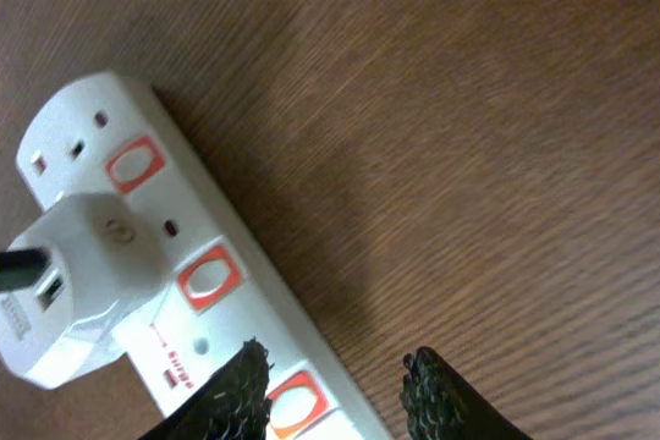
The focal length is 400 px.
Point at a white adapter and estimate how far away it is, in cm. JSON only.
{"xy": [50, 319], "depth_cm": 12.5}
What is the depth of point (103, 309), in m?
0.125
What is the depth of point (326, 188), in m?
0.154
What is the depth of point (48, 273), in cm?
12.3
